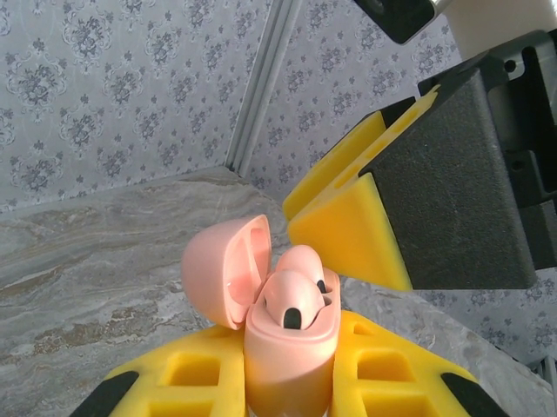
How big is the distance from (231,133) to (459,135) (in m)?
0.743

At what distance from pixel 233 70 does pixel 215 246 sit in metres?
0.682

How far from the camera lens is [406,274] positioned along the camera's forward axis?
0.094 m

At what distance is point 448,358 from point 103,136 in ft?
2.036

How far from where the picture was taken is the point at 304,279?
74 mm

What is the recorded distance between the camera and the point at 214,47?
0.614m

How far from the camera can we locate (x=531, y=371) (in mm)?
538

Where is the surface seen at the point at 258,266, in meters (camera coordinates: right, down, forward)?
(-0.007, 0.016, 0.094)

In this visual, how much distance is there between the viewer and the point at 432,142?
0.281 ft

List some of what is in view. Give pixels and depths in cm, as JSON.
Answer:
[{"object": "open pink case", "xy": [291, 356], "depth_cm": 6.5}]

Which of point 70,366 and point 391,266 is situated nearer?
point 391,266

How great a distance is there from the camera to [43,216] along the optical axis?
0.460 metres

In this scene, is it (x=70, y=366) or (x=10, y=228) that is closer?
(x=70, y=366)

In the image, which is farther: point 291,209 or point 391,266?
point 291,209

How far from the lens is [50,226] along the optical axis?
0.449 m

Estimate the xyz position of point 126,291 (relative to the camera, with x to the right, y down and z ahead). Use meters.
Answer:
(-0.186, 0.098, 0.405)

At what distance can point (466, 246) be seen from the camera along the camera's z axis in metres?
0.091

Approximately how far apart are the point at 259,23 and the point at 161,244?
1.561 ft
